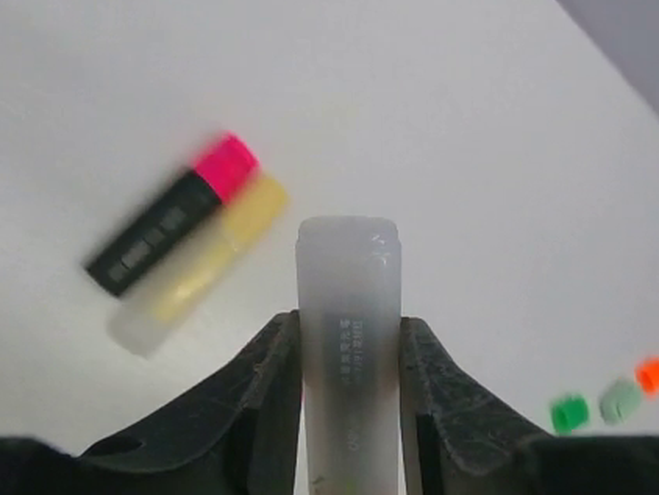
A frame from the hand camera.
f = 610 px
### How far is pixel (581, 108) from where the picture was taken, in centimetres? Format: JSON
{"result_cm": 53.9}

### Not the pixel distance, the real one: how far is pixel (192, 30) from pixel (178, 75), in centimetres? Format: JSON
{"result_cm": 2.8}

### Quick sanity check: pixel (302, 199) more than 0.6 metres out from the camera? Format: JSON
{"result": false}

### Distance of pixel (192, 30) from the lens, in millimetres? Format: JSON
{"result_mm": 346}

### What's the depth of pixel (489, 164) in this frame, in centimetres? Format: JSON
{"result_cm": 46.9}

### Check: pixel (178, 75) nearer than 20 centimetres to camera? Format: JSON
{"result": false}

